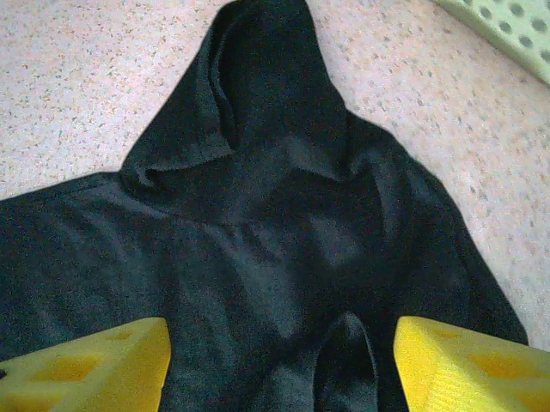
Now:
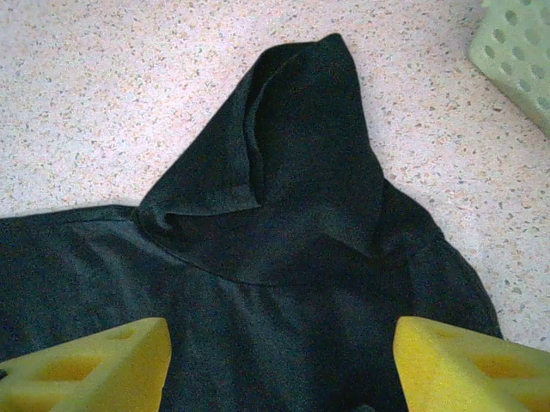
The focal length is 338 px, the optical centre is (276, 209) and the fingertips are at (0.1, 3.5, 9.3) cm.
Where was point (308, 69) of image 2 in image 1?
[264, 18]
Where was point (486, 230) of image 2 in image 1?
[449, 144]
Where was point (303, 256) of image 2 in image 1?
[278, 190]
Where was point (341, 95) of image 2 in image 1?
[298, 38]
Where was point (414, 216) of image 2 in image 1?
[379, 141]
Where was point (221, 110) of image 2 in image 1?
[188, 70]
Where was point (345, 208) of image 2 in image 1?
[312, 140]
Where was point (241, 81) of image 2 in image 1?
[204, 41]
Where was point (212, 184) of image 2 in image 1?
[187, 138]
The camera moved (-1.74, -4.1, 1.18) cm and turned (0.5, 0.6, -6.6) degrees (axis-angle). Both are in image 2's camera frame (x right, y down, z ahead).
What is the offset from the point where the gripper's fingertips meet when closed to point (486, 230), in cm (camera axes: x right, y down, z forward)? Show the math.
Same point in image 1: (449, 144)
Lens distortion: small
Without the rotation = (449, 144) rotated by (-0.5, -0.6, 6.6) degrees = (450, 167)
Shift in y = 167 - 230 = -63 px
Pixels from centre = 167 - 209 = -42 px
Depth = (focal length * move down - pixels from centre * move ahead) / shift = (338 * (-4.1) - (-42) * 1.18) / (-63) = (-1385.8 - (-49.56)) / (-63) = -1336.24 / (-63) = 21.2 cm
Right of the camera: about 13.3 cm
Down from the camera: about 1.3 cm
From the fingertips = (right, down, depth) - fingertips = (13.3, 1.3, 21.2) - (0.1, 3.5, 9.3) = (13.2, -2.2, 11.9) cm
Is that point where the fingertips would close? no
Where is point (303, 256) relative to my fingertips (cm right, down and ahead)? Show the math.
Same point in image 1: (278, 190)
Lens distortion: small
Without the rotation = (278, 190) rotated by (-0.5, -0.6, 6.6) degrees = (276, 193)
Shift in y = 193 - 256 = -63 px
Pixels from centre = 193 - 209 = -16 px
Depth = (focal length * move down - pixels from centre * move ahead) / shift = (338 * (-4.1) - (-16) * 1.18) / (-63) = (-1385.8 - (-18.88)) / (-63) = -1366.92 / (-63) = 21.7 cm
Right of the camera = (x - centre x) * depth / focal length = (303 - 276) * 21.7 / 338 = 1.7 cm
Down from the camera = (y - centre y) * depth / focal length = (256 - 209) * 21.7 / 338 = 3.0 cm
From the fingertips = (right, down, depth) - fingertips = (1.7, 3.0, 21.7) - (0.1, 3.5, 9.3) = (1.6, -0.5, 12.4) cm
Is that point where the fingertips would close? no
